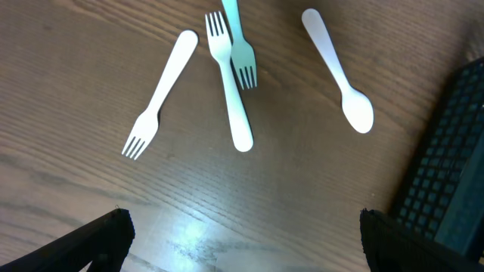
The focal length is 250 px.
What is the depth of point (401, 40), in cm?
29.2
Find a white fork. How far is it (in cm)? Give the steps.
Location: (144, 131)
Edges: (130, 157), (193, 32)
Span in pixels = √((193 − 130)² + (157 − 32)²) = 140 px
Actual span ≈ 16.3 cm
Depth = focal length × actual span / span in pixels = 250 × 16.3 / 140 = 29.1 cm
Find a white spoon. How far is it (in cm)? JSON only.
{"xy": [357, 106], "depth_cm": 28.6}
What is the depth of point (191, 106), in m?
0.287
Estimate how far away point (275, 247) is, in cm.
28.7
